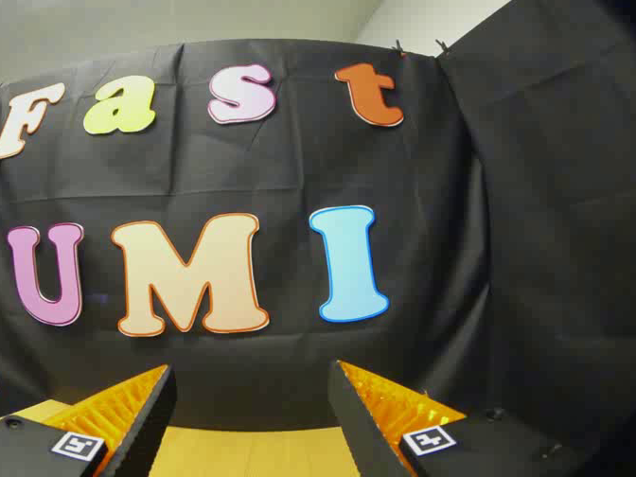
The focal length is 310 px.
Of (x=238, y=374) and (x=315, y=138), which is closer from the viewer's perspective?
(x=238, y=374)

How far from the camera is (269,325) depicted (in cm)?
64.0

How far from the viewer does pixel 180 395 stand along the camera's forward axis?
0.58 metres

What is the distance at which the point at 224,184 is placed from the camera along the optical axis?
0.69 metres

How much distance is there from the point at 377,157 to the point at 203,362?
2.404ft

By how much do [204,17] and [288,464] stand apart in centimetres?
263.3

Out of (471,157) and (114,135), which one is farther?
(471,157)

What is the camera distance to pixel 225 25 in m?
1.62

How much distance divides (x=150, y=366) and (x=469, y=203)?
981 millimetres

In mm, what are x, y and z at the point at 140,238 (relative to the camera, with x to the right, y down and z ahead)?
(-404, 0, 609)

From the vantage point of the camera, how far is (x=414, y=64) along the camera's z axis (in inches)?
37.01

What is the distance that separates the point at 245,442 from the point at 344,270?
1.743ft

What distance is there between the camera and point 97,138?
1.971 ft

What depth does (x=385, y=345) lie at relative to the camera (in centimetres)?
66.9

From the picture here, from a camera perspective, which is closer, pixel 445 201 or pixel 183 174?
pixel 183 174

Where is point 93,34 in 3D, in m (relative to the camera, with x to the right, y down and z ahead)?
(-1.464, -1.686, 1.211)

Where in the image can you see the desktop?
(309, 474)

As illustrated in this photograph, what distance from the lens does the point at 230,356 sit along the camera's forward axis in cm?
61.1
